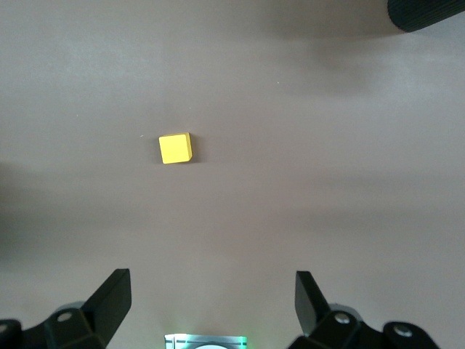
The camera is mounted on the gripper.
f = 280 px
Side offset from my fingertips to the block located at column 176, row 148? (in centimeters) 9.3 cm left
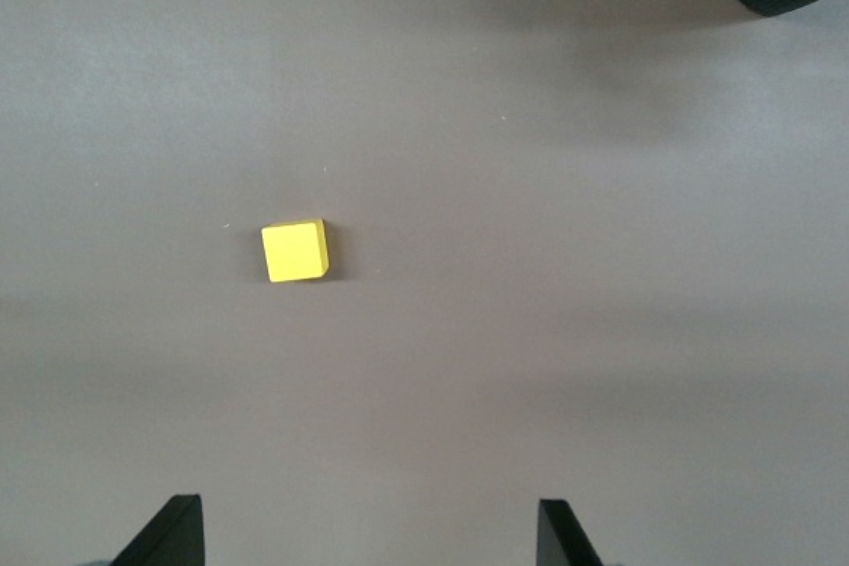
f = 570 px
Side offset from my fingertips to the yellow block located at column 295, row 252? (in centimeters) 9.3 cm left
